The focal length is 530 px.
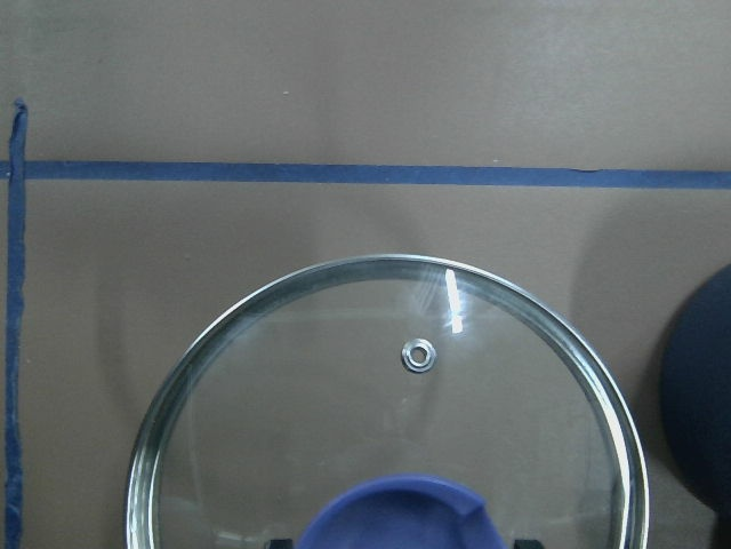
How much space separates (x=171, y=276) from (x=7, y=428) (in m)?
0.120

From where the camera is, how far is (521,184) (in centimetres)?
28.9

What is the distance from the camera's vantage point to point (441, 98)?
0.289 meters

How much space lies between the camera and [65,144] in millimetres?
285

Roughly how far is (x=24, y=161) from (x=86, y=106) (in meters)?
0.044

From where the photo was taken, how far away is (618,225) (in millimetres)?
290

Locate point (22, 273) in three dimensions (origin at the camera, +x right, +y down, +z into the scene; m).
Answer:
(-0.185, -0.002, 0.285)

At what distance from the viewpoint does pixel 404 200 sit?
0.945ft

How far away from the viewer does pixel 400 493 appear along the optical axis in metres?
0.162

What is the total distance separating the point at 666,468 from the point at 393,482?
204 millimetres

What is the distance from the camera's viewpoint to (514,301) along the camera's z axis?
208 mm

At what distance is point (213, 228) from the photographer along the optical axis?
0.286 m

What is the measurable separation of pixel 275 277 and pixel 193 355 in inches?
3.63

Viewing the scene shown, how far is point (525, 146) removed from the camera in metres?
0.289

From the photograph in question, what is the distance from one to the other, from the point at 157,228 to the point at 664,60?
0.292 m

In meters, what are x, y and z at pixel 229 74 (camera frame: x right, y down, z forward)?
(-0.074, -0.109, 0.287)

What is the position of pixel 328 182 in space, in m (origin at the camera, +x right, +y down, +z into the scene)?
(-0.020, -0.051, 0.287)

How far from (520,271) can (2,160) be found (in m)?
0.286
